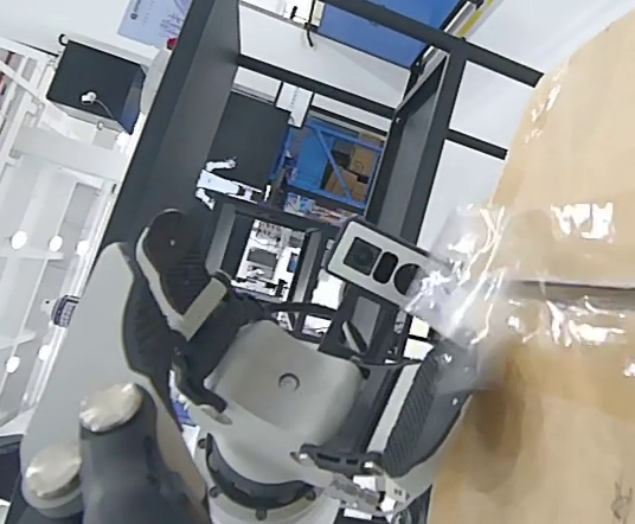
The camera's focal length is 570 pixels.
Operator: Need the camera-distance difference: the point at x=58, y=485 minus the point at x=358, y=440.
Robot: approx. -158mm
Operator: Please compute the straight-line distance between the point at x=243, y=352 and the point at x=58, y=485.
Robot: approx. 181mm
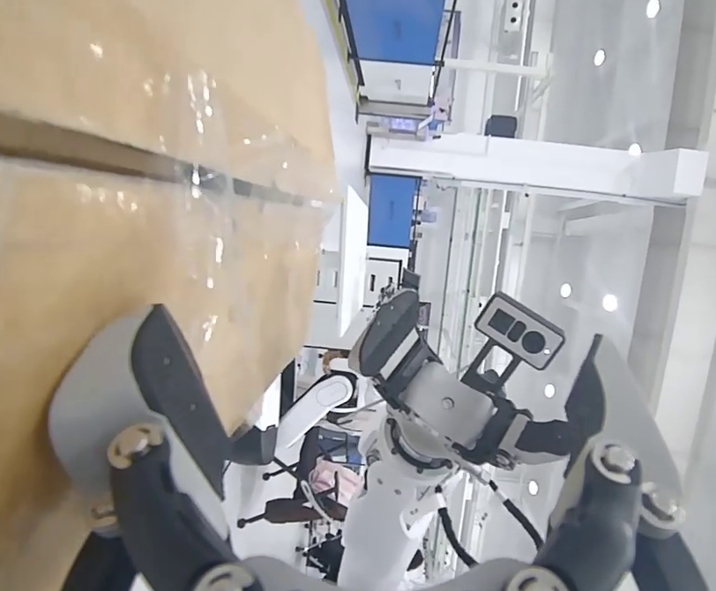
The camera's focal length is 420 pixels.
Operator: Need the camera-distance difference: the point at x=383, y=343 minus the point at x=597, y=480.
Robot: approx. 175mm
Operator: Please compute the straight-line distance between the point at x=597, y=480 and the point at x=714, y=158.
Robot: approx. 8684mm
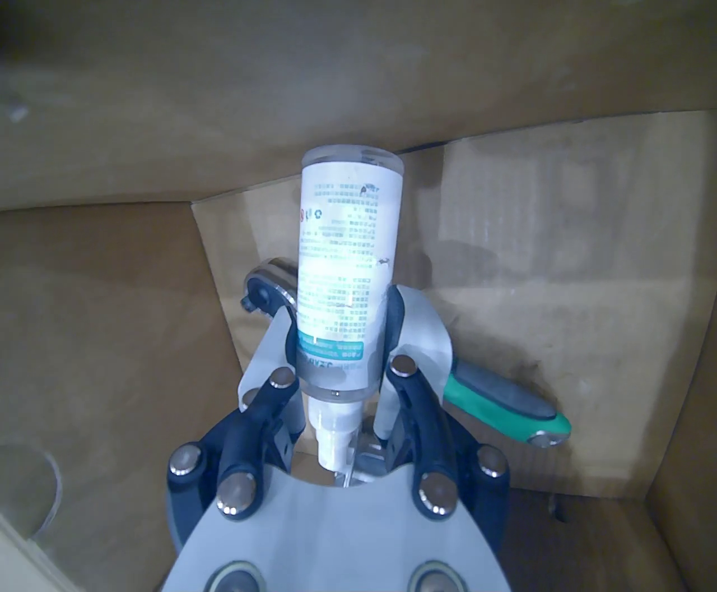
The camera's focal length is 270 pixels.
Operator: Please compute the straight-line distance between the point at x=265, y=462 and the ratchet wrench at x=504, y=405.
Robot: approx. 123mm
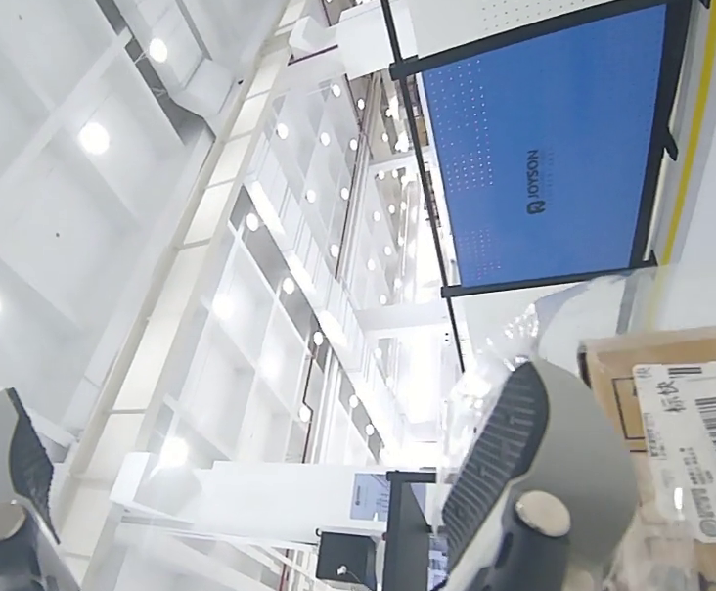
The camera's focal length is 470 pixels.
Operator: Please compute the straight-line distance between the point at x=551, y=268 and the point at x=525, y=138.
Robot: approx. 839mm
